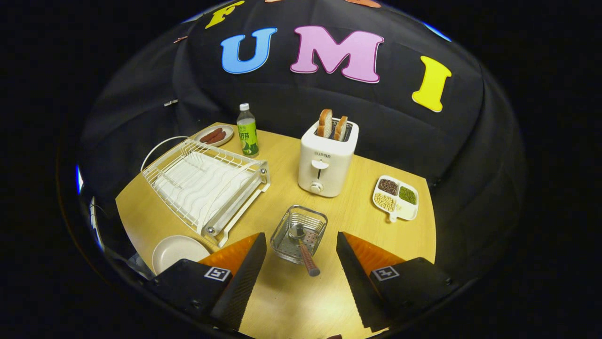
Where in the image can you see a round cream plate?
[175,251]

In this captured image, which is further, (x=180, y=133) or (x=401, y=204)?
(x=180, y=133)

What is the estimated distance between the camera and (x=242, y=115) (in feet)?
1.34

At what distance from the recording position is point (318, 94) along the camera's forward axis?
527 mm

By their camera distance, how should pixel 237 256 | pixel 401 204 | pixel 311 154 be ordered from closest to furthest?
pixel 237 256 < pixel 311 154 < pixel 401 204

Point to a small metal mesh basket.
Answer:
(317, 239)

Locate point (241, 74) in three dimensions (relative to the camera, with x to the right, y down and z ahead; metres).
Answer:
(-0.299, -0.546, 0.529)

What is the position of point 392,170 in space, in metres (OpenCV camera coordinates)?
(0.318, -0.021, 0.496)

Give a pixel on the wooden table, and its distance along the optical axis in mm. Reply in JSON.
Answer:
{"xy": [376, 226], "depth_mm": 331}

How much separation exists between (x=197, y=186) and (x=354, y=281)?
1.523 feet

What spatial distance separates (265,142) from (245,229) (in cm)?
40.7

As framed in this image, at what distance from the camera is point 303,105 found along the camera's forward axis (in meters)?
0.58

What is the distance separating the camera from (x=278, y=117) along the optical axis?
2.136 feet

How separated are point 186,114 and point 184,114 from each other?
2.0 centimetres

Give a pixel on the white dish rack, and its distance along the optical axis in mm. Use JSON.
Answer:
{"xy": [205, 185], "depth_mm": 385}

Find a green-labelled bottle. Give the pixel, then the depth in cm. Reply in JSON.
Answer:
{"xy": [247, 131], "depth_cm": 43.9}

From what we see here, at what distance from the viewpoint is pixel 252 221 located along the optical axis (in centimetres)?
32.9

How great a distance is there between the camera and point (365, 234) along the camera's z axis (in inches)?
12.37

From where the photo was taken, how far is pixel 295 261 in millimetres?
242

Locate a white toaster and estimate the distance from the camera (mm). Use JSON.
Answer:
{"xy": [327, 162], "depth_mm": 320}

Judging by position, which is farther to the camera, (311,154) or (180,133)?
(180,133)

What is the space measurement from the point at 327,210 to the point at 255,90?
0.65 meters

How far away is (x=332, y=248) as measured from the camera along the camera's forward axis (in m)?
0.29
